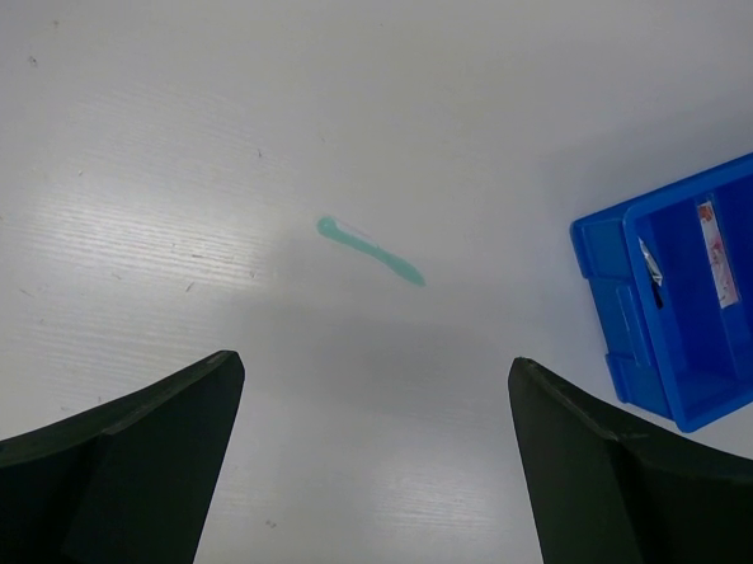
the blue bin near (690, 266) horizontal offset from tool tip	Right: 28.3 centimeters
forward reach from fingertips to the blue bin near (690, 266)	24.6 centimeters
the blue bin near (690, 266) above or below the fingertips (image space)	Above
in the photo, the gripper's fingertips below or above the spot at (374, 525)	Above
